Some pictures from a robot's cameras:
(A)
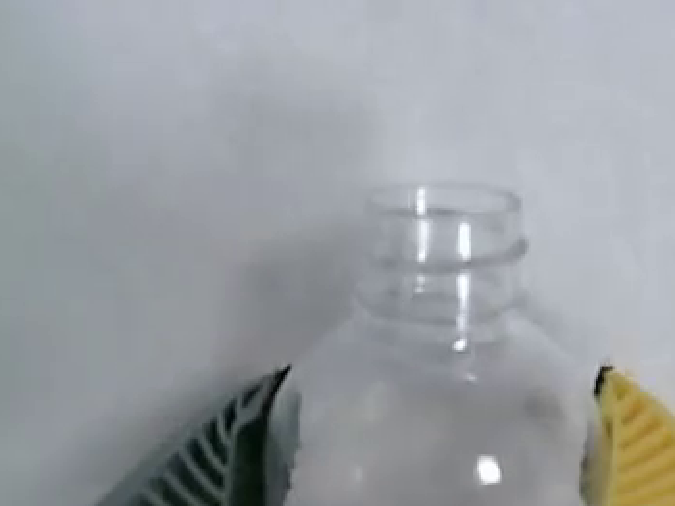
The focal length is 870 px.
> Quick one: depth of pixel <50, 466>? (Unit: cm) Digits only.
14.1
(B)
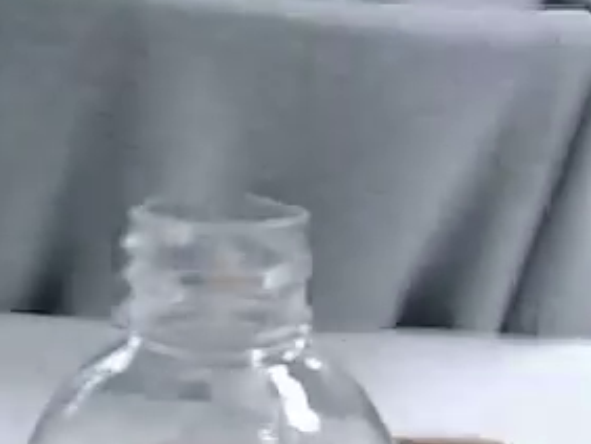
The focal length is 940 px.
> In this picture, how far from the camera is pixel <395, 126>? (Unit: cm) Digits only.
51.5
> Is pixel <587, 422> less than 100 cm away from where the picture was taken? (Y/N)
Y
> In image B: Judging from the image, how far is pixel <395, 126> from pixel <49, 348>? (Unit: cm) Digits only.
21.8
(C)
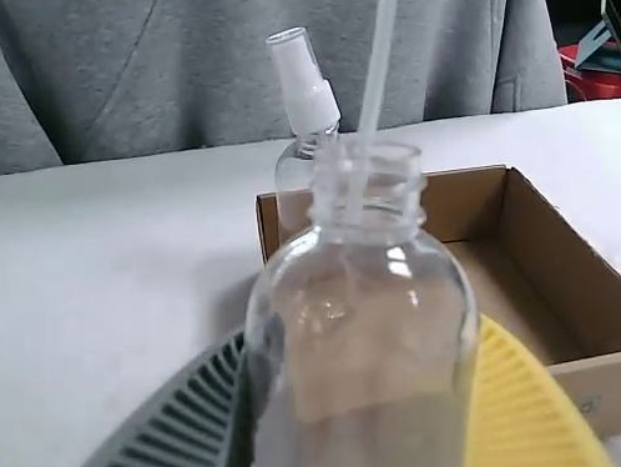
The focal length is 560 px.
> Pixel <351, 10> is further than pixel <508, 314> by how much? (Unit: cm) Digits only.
12.7
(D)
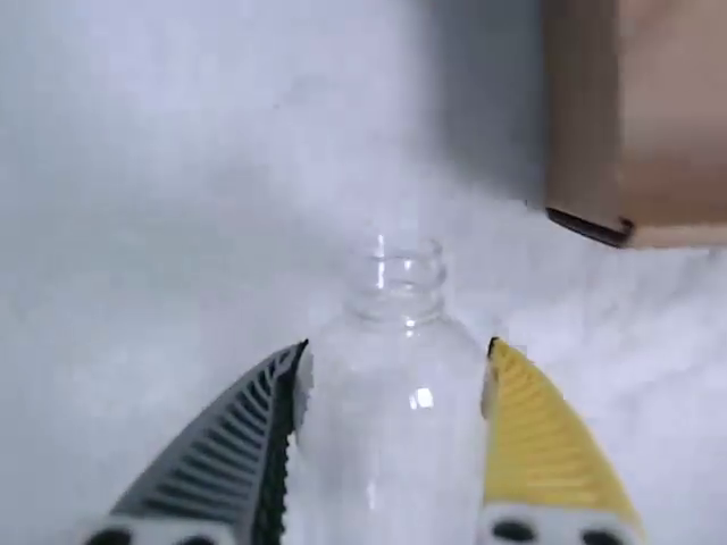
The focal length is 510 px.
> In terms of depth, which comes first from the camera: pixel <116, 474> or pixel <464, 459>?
pixel <464, 459>
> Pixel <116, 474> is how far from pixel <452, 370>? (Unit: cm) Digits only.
13.4
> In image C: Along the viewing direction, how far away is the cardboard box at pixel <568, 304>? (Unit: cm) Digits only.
29.5
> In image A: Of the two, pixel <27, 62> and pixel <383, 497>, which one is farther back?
pixel <27, 62>
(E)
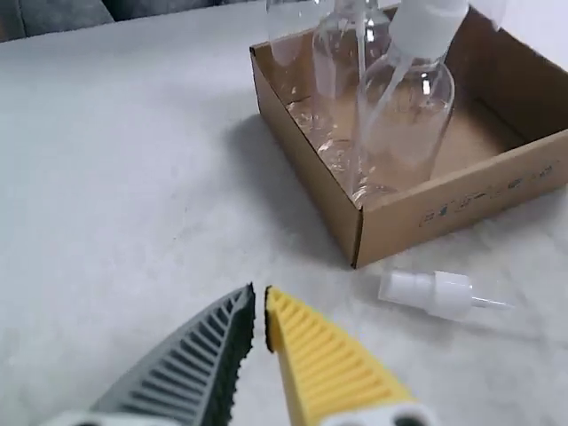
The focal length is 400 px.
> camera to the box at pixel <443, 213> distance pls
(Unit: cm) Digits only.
20.7
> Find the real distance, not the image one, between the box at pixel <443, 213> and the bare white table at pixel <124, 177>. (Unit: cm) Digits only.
20.1
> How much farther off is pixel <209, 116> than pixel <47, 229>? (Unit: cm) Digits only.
5.3
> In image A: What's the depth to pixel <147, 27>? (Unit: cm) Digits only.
12.9
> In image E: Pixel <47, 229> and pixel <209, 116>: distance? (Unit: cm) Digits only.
13.3
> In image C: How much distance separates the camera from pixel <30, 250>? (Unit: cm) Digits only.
38.8
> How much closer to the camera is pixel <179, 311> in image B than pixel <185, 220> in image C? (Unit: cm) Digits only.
31.0
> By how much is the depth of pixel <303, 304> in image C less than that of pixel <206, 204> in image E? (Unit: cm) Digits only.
15.4
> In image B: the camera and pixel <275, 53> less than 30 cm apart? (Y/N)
N
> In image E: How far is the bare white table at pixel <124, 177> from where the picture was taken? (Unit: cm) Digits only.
27.0
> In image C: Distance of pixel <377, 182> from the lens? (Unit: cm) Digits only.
8.8
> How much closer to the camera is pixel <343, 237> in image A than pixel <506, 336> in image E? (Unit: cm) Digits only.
6.2
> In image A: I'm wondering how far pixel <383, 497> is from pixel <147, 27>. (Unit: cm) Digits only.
7.5
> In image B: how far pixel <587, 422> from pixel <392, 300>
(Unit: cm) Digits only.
12.6
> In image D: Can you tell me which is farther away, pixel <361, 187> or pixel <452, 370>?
pixel <361, 187>
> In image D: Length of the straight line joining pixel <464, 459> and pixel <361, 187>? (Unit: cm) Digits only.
8.5
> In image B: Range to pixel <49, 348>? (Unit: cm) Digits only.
49.3
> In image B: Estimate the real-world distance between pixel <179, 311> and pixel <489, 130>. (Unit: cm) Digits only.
45.8
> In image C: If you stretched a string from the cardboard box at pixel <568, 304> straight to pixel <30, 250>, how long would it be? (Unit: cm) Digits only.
33.7
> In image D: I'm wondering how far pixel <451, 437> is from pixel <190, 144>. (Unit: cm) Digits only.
11.3
